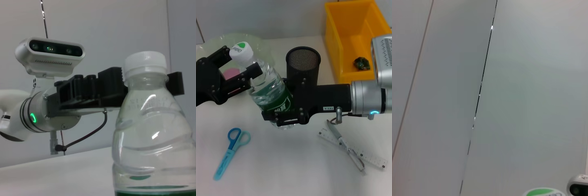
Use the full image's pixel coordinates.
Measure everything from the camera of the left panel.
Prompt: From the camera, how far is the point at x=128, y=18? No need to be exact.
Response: 0.74 m.

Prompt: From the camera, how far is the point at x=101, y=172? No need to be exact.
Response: 0.61 m.

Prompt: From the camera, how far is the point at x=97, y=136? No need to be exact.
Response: 0.77 m.

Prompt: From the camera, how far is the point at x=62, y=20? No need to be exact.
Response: 0.69 m.

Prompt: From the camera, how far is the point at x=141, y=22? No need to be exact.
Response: 0.75 m.

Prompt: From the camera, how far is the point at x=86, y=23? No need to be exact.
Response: 0.71 m.

